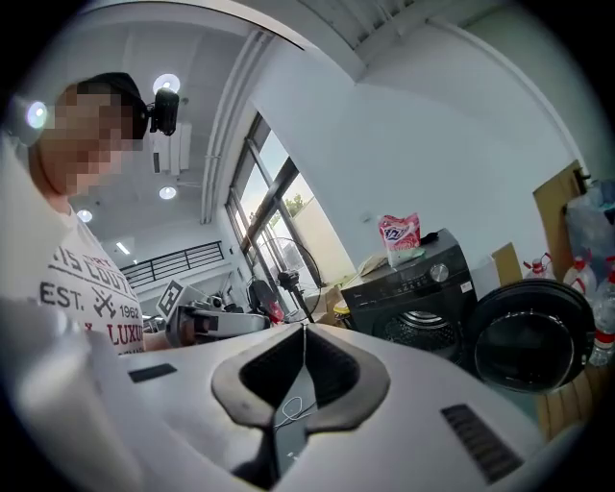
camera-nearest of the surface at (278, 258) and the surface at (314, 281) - The surface at (314, 281)
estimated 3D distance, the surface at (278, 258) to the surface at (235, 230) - 2.25 m
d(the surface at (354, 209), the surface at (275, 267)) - 2.34 m
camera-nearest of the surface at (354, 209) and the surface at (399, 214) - The surface at (399, 214)
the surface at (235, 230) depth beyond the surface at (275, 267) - 1.13 m
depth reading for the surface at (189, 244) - 4.06 m
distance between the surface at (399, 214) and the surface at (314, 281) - 1.73 m
